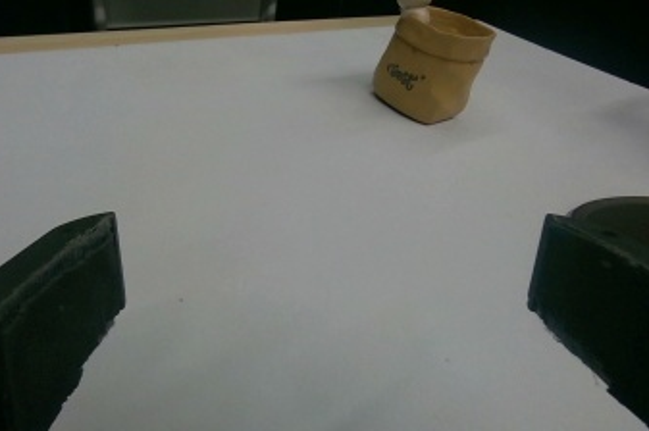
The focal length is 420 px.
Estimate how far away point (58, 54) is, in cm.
36.1
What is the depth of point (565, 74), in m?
0.541
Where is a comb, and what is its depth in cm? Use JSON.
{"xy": [642, 218], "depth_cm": 28.8}
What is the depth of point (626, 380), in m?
0.069
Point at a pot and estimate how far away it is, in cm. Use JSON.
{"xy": [432, 64], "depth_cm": 32.9}
